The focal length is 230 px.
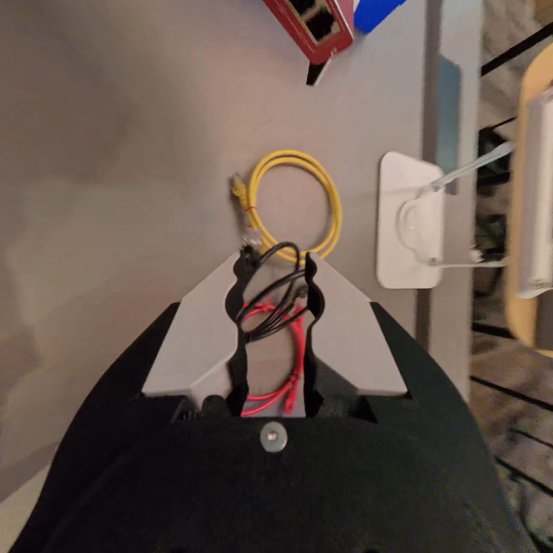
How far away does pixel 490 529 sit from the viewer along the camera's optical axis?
39 mm

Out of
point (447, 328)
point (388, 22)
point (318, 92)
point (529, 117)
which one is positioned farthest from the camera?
point (447, 328)

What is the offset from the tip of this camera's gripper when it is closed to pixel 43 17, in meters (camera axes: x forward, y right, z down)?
(0.046, -0.199, -0.206)

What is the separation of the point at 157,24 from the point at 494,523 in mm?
390

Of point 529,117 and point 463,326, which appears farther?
point 463,326

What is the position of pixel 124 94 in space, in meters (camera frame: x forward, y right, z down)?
(0.225, -0.148, -0.176)

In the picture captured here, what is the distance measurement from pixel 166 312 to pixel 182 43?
12.24 inches

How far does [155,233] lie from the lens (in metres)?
0.24

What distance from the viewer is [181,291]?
0.25 m

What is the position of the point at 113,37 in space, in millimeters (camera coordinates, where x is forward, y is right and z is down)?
(220, -154, -227)

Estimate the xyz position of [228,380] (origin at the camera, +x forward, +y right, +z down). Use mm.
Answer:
(70, -14, 32)

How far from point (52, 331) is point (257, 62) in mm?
365

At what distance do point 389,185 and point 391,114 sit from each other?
0.12m

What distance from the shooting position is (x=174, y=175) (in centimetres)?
24.8

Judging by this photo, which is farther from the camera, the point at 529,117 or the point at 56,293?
the point at 529,117

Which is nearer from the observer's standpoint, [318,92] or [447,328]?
[318,92]

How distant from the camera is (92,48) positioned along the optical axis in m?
0.21

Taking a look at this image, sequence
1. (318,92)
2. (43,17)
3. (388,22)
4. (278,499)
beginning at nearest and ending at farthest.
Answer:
1. (278,499)
2. (43,17)
3. (318,92)
4. (388,22)

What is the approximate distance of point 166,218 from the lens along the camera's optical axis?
245 mm

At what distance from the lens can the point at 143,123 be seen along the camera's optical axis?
0.23 m

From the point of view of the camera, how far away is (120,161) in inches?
8.91

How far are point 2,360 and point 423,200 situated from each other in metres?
0.58

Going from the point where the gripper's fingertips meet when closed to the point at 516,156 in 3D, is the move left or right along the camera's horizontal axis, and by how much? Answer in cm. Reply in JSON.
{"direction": "right", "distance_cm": 26.5}

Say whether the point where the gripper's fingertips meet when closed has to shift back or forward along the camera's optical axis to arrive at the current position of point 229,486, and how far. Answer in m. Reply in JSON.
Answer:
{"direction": "back", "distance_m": 0.110}

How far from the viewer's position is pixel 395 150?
0.39m

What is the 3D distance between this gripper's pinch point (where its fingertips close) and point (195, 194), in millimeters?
158

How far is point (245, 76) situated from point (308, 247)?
0.22 meters
